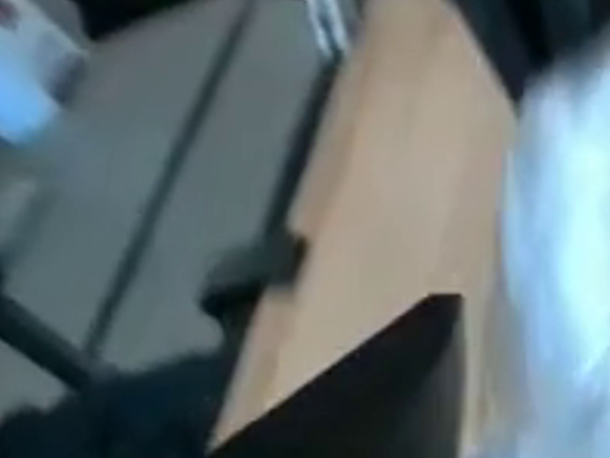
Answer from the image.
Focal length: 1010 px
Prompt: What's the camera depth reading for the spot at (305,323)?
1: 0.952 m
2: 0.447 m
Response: 2

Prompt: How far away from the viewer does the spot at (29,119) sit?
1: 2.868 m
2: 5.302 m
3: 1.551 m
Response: 1

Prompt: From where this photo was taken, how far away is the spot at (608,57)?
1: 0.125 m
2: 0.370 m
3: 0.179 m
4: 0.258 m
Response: 3

